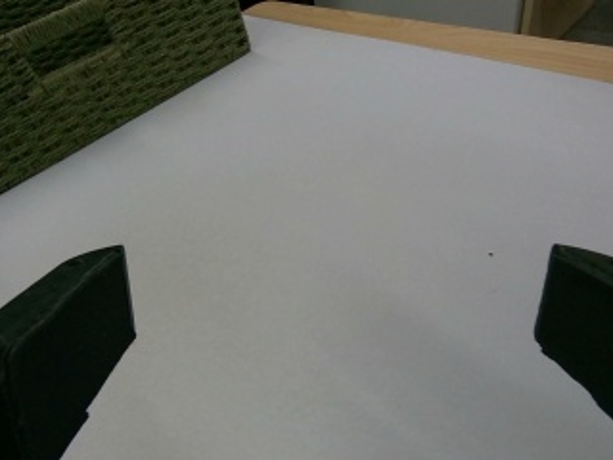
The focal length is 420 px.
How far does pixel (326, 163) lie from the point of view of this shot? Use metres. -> 0.322 m.
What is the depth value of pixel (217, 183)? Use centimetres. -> 33.2 cm.
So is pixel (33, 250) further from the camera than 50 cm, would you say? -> No.
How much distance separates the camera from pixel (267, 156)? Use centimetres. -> 34.5 cm.
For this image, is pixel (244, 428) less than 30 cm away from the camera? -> Yes.
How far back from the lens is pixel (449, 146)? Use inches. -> 12.1 in.
